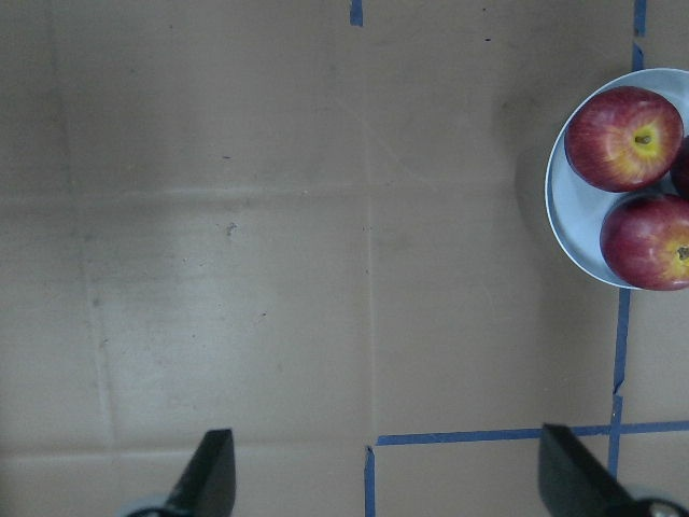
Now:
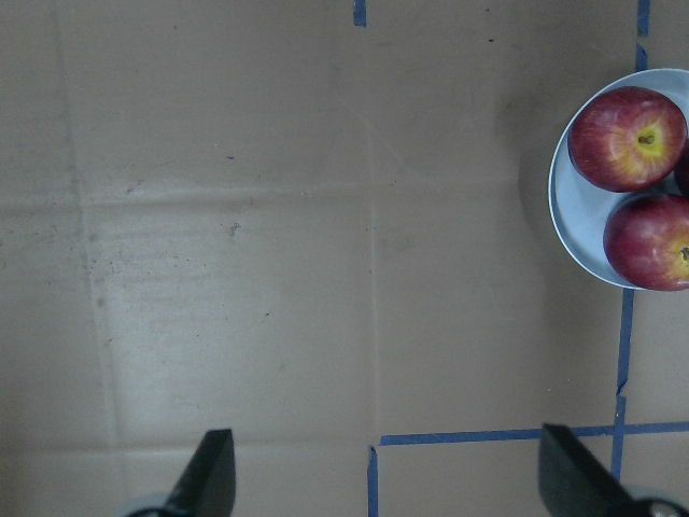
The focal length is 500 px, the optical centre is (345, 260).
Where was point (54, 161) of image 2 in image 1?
[49, 160]
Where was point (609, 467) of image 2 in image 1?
[607, 467]
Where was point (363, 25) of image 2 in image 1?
[359, 24]
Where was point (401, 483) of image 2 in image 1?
[398, 483]
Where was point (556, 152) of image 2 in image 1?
[552, 151]
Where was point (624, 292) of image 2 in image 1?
[621, 292]
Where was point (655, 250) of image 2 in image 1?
[651, 250]
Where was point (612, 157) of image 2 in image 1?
[608, 157]
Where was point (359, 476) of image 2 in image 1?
[356, 476]
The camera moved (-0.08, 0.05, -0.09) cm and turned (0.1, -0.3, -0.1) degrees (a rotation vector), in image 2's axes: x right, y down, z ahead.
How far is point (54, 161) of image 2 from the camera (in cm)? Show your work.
Match in image 1: (49, 160)
Lens distortion: small
Without the rotation = (49, 160) rotated by (-0.1, 0.3, 0.1) degrees = (53, 161)
Shift in x = 53 - 54 = -1 px, too small to triangulate
Estimated depth: about 42.5 cm
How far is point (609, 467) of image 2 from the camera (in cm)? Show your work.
Match in image 1: (607, 467)
Lens distortion: small
Without the rotation = (607, 467) rotated by (-0.1, 0.3, 0.1) degrees = (610, 469)
Shift in y = 469 - 467 = 2 px, too small to triangulate
Estimated depth: about 48.5 cm
